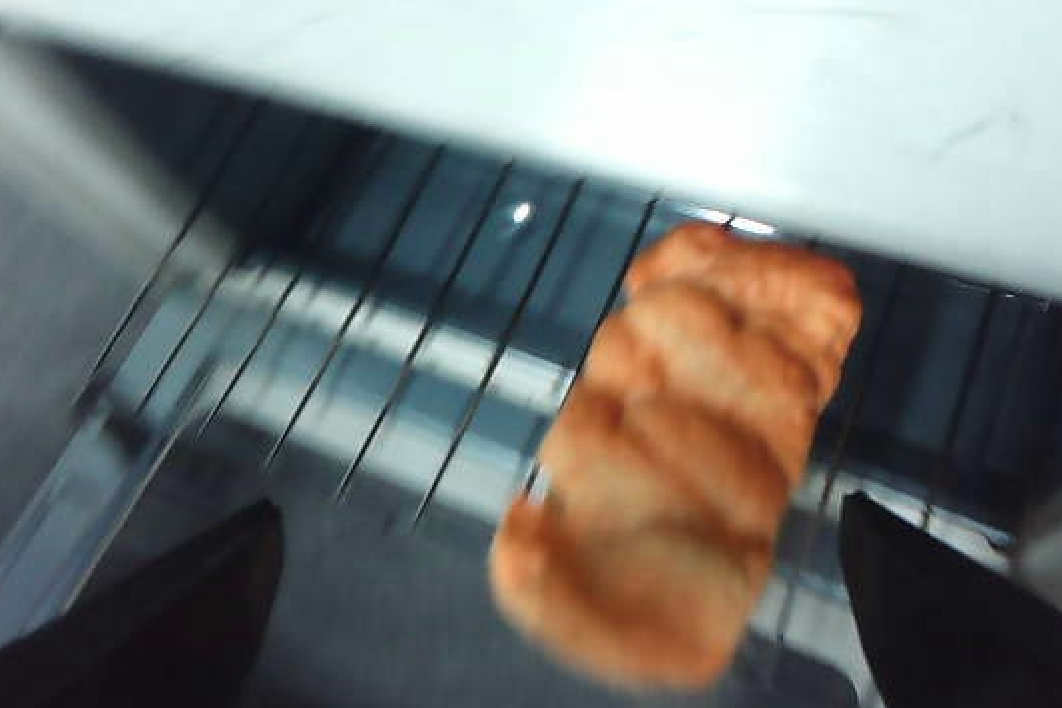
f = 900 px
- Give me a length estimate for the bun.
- approximately 3.8 in
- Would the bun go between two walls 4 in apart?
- yep
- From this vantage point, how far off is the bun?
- approximately 7.1 in
